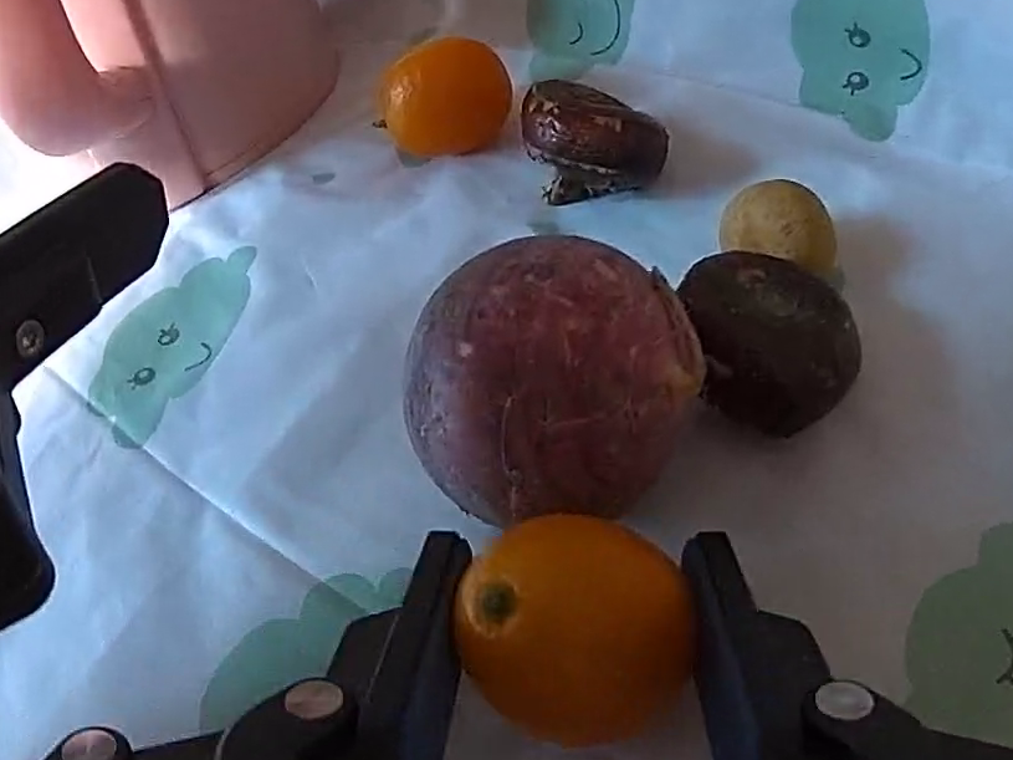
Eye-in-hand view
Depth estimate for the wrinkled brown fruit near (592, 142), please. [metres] About 0.185m from the camera.
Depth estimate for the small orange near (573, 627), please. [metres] About 0.093m from the camera.
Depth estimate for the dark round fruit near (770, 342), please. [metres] About 0.135m from the camera.
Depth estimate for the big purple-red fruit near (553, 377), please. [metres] About 0.111m from the camera.
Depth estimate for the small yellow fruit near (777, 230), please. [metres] About 0.158m from the camera.
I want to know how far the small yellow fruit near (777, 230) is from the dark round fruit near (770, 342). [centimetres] They're about 3.5cm apart.
